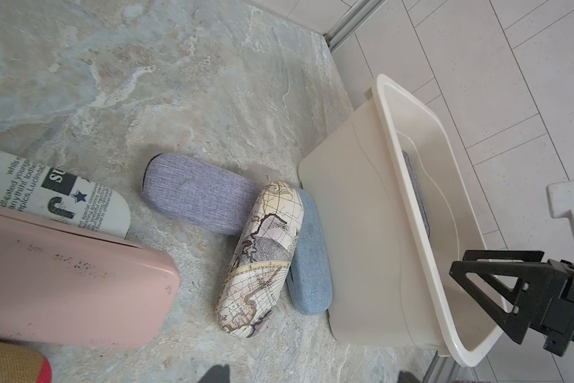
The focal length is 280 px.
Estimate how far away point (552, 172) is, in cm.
50.5
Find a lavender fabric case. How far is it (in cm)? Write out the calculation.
Pixel: (196, 195)
Opposite edges: (189, 221), (209, 164)
Size in the image = √((209 − 189)² + (221 − 164)²) = 60 px
Real size ≈ 5.7 cm
Distance = focal length × real size ÷ size in the image = 280 × 5.7 ÷ 60 = 26.6 cm
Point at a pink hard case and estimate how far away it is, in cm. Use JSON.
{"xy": [37, 275], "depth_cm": 17.3}
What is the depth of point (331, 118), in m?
0.57
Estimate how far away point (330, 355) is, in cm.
37.5
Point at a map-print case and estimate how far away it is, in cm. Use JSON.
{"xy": [259, 262], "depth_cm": 28.9}
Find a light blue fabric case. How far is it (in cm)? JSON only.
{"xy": [310, 262], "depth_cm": 35.4}
